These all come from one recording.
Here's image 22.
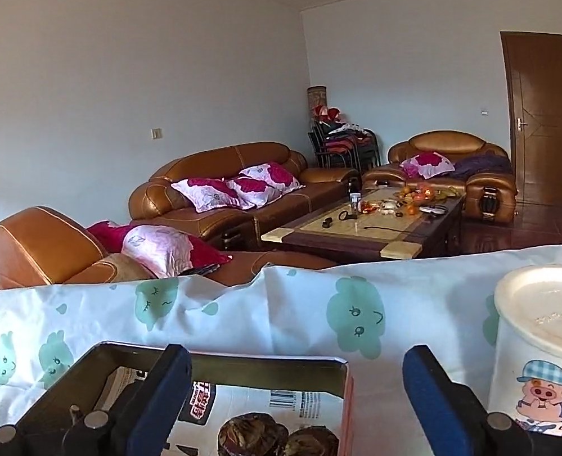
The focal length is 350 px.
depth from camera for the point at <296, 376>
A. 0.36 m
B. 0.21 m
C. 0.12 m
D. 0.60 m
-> B.
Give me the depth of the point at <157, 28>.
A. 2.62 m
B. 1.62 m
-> A.
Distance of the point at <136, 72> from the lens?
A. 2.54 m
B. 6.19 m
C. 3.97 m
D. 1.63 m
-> A.
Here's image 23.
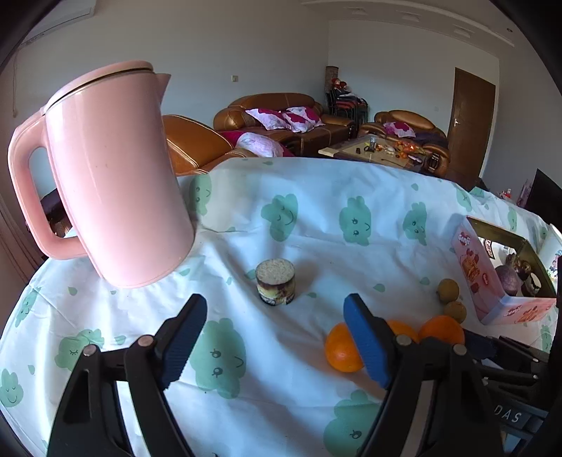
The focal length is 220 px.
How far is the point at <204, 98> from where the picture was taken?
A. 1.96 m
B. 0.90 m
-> A.
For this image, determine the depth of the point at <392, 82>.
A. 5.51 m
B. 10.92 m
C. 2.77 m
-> C.
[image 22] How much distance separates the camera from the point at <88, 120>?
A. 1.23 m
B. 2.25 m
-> B.
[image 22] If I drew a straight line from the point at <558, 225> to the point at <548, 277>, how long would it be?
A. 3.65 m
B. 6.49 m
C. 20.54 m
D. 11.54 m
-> A.
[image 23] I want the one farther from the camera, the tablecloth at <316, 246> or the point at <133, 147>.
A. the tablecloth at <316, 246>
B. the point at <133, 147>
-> A.
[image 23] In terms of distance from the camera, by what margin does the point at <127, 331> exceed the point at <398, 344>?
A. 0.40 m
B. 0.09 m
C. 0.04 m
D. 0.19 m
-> B.
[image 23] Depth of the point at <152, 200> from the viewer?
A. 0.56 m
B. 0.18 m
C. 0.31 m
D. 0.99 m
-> B.
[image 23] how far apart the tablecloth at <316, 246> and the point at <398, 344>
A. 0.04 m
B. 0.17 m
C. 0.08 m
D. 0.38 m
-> B.
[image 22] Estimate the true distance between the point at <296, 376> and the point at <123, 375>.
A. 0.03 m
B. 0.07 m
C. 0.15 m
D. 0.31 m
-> C.
